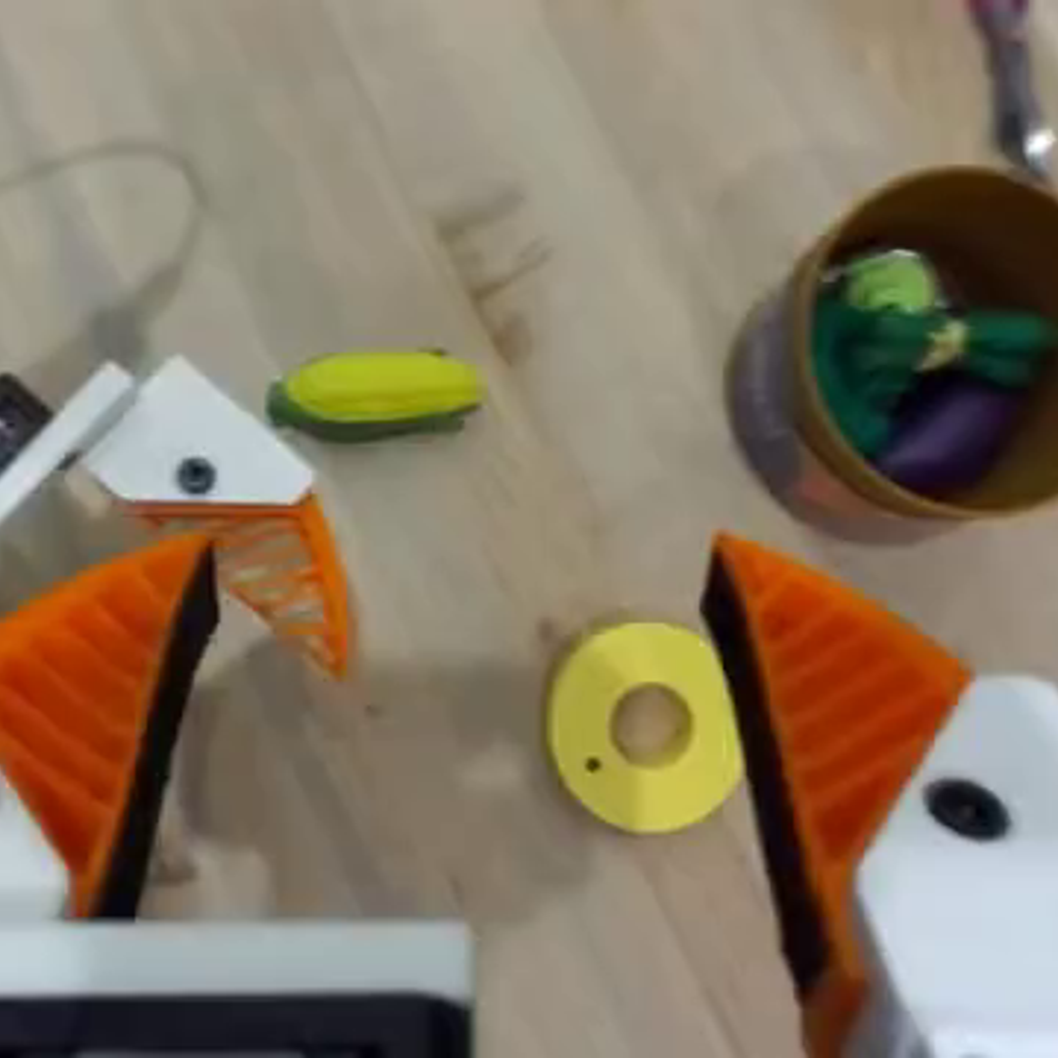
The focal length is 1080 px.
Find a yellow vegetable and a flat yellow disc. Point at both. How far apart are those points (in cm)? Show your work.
Yellow vegetable: at (380, 389), depth ≈ 44.6 cm
Flat yellow disc: at (645, 721), depth ≈ 47.1 cm
Difference across the image ≈ 18.3 cm
Depth difference = 47.1 − 44.6 = 2.5 cm
Straight-line distance = √(difference across the image² + depth difference²) = √(18.3² + 2.5²) = 18.5 cm
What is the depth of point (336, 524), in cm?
46.9
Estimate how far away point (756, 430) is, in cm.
46.1
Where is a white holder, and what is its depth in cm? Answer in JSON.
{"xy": [189, 465], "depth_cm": 29.2}
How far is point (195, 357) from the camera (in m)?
0.471
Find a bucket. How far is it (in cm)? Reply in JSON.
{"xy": [962, 354], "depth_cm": 43.3}
